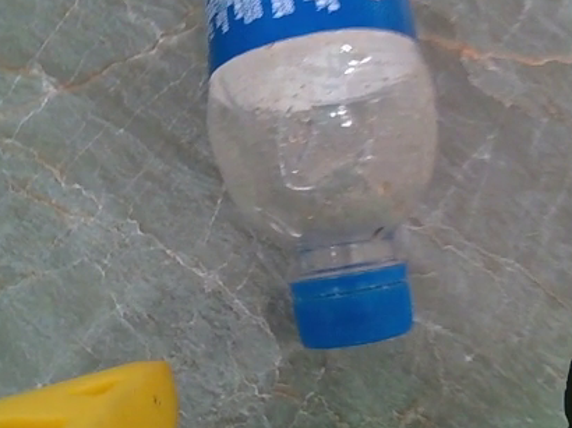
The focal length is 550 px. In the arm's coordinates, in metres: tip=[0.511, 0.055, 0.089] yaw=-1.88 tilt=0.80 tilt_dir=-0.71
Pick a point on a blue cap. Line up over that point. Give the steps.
Blue cap: at (359, 307)
Going straight down, the gripper lands at: (280, 367)
Offset right in the picture ≈ 0.010 m
Offset up in the picture ≈ 0.015 m
Picture right, in the arm's axes = (cos(yaw), sin(yaw)) = (cos(-1.88), sin(-1.88)) = (-0.304, -0.953)
Picture up, in the arm's axes = (-sin(yaw), cos(yaw)) = (0.953, -0.304)
Move = offset right × picture right + offset up × picture up = 0.010 × (-0.304, -0.953) + 0.015 × (0.953, -0.304) = (0.011, -0.014) m
Goal = tip + move = (0.511, 0.055) + (0.011, -0.014) = (0.522, 0.041) m
Distance to move = √(0.011² + (-0.014)²) = 0.018 m
Lined up already (within 0.02 m)? 0.018 < 0.02, so yes
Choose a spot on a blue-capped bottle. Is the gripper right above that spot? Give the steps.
Blue-capped bottle: at (321, 95)
Going straight down, the gripper lands at: (280, 367)
Offset right in the picture ≈ -0.004 m
Offset up in the picture ≈ 0.061 m
Picture right, in the arm's axes = (cos(yaw), sin(yaw)) = (cos(-1.88), sin(-1.88)) = (-0.304, -0.953)
Picture up, in the arm's axes = (-sin(yaw), cos(yaw)) = (0.953, -0.304)
Move = offset right × picture right + offset up × picture up = -0.004 × (-0.304, -0.953) + 0.061 × (0.953, -0.304) = (0.059, -0.015) m
Goal = tip + move = (0.511, 0.055) + (0.059, -0.015) = (0.570, 0.040) m
Distance to move = √(0.059² + (-0.015)²) = 0.061 m
Lined up (within 0.02 m)? 0.061 ≥ 0.02, so no
